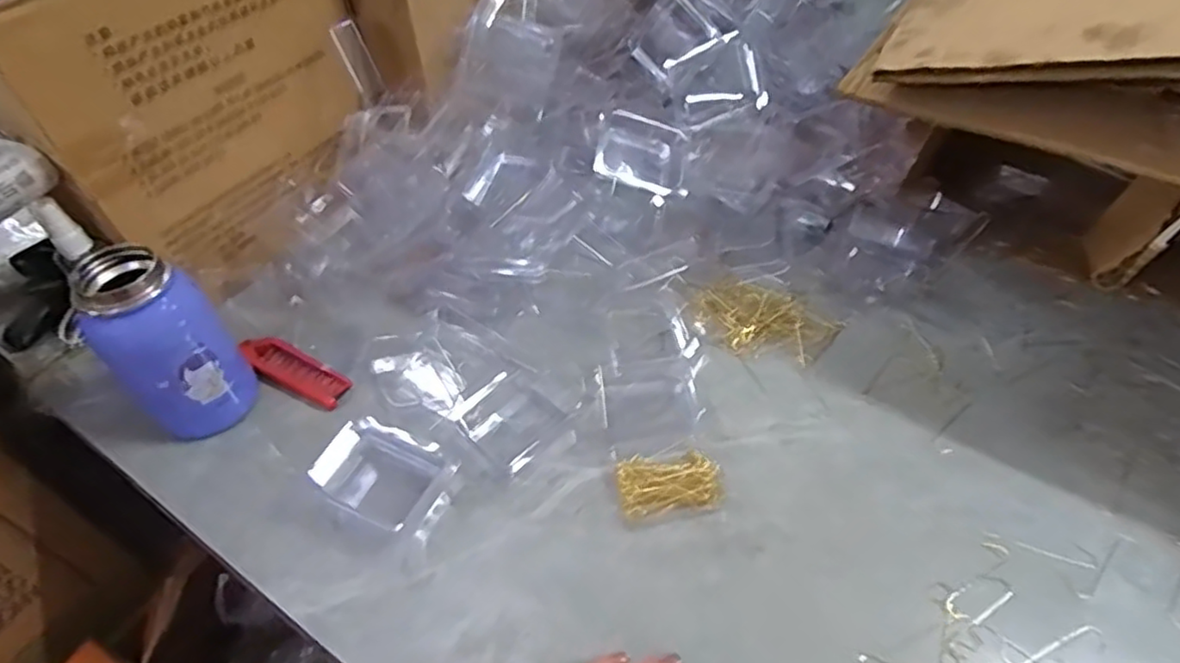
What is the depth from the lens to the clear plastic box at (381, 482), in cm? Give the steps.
Edges: (317, 457), (445, 508)
Physical size across the line of sight: about 9.6 cm
Size in pixels = sqrt((445 - 317)^2 + (508 - 457)^2) = 138 px
Focal length: about 650 px
Depth = focal length * physical size / size in pixels = 650 * 9.6 / 138 = 45.2 cm
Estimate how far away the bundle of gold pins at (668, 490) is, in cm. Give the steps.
Edges: (617, 492), (721, 474)
Physical size across the line of sight: about 7.3 cm
Size in pixels = sqrt((721 - 617)^2 + (492 - 474)^2) = 106 px
Depth = focal length * physical size / size in pixels = 650 * 7.3 / 106 = 44.8 cm
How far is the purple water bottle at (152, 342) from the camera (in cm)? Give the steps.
Edges: (86, 253), (238, 423)
Physical size across the line of sight: about 16.3 cm
Size in pixels = sqrt((238 - 86)^2 + (423 - 253)^2) = 228 px
Depth = focal length * physical size / size in pixels = 650 * 16.3 / 228 = 46.5 cm
